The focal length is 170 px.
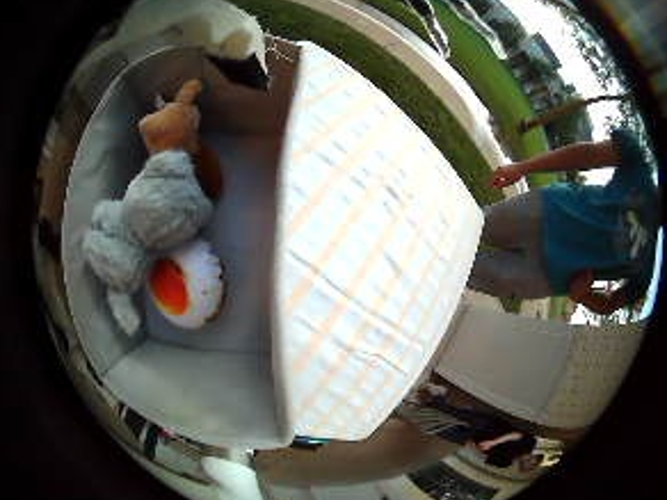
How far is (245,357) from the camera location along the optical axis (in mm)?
216

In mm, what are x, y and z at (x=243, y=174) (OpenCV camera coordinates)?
(-129, -101, 209)

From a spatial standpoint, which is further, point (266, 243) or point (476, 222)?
point (476, 222)

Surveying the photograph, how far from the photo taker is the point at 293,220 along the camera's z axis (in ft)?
0.804

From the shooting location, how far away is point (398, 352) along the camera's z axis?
0.314 m

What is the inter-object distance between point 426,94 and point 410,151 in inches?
80.62

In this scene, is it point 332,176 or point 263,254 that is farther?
point 332,176

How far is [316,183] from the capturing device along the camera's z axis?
0.827 ft

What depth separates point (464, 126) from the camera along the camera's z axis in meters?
1.503

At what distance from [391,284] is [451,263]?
0.592ft

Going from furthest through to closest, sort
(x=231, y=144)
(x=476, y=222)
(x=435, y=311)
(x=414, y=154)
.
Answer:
(x=476, y=222)
(x=435, y=311)
(x=414, y=154)
(x=231, y=144)

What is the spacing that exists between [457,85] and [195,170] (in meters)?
3.728

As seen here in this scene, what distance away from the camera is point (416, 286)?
320 mm

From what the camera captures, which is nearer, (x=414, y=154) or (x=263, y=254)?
(x=263, y=254)

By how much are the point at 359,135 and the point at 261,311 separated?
334 mm

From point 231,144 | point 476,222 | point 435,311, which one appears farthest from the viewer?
point 476,222

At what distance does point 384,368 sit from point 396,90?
2.073m

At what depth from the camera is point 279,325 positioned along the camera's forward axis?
3.50 inches

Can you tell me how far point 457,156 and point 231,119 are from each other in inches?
84.00

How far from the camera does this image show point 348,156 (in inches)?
10.47

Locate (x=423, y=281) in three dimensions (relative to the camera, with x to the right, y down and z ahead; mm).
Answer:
(182, 70, 325)

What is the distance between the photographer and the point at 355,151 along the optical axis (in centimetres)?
27.0

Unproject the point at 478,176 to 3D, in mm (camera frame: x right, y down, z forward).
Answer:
(1788, -832, 1537)
